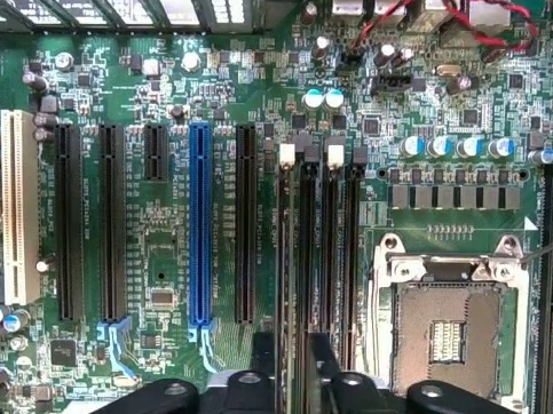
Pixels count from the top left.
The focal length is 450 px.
closer to viewer the ram at (287, 283) vs the spot at pixel (437, 398): The spot at pixel (437, 398).
Euclidean the ram at (287, 283)–the motherboard at (166, 283): 5.7 centimetres.
the motherboard at (166, 283) range from camera: 21.0 centimetres.
depth at the spot at pixel (71, 371): 20.9 centimetres.
direct distance the spot at pixel (104, 260)–the spot at pixel (71, 371): 5.9 centimetres.
the spot at pixel (104, 260) depth from viewpoint: 20.1 centimetres.
sensor-to-spot at pixel (339, 184) distance: 21.0 centimetres.
viewer distance to the spot at pixel (153, 263): 21.0 centimetres.
